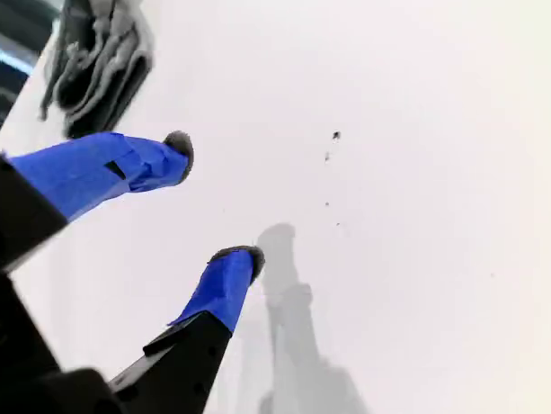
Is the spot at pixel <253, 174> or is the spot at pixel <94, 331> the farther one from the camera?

The spot at pixel <94, 331>.

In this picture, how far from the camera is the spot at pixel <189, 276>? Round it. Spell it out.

Nineteen centimetres.

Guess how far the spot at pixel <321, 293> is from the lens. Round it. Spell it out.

Fourteen centimetres.

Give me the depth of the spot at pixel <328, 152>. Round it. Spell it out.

Sixteen centimetres.

